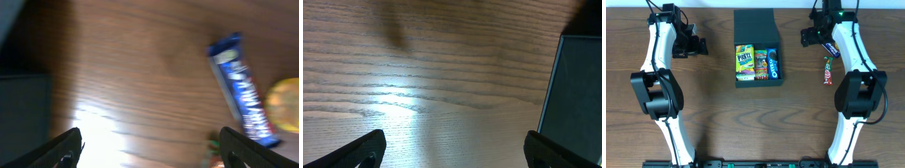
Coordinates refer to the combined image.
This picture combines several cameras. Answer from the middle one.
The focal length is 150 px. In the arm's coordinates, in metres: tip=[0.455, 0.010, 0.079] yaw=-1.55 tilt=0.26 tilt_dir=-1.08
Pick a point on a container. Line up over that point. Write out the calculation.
Container: at (578, 93)
Going straight down, the gripper lands at: (435, 88)
Gap right in the picture ≈ 0.160 m
Gap up in the picture ≈ -0.003 m
Picture right, in the arm's axes = (cos(yaw), sin(yaw)) = (cos(-1.55), sin(-1.55)) = (0.021, -1.000)
Picture up, in the arm's axes = (-sin(yaw), cos(yaw)) = (1.000, 0.021)
Move = gap right × picture right + gap up × picture up = 0.160 × (0.021, -1.000) + (-0.003) × (1.000, 0.021) = (0.000, -0.160) m
New position = tip + move = (0.455, 0.010) + (0.000, -0.160) = (0.455, -0.150) m
Length of the move = √(0.000² + (-0.160)²) = 0.160 m
Already lined up (within 0.02 m)? 0.160 ≥ 0.02, so no
